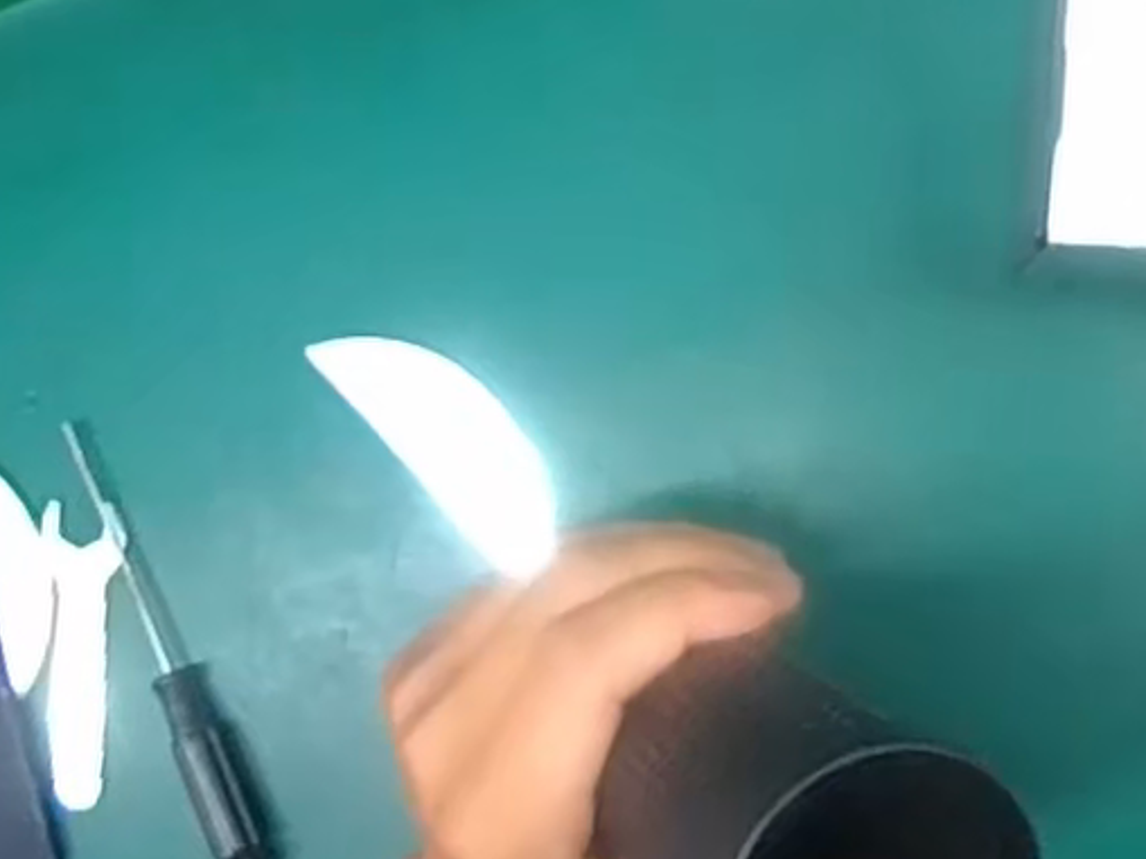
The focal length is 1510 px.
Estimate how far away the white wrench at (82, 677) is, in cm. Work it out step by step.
Edge pixels: (83, 544), (80, 813)
True span across the line of sight ≈ 7.5 cm
Apparent span = √((83 - 80)² + (813 - 544)²) = 269 px
Depth = focal length · true span / apparent span = 1510 · 7.5 / 269 = 42.1 cm
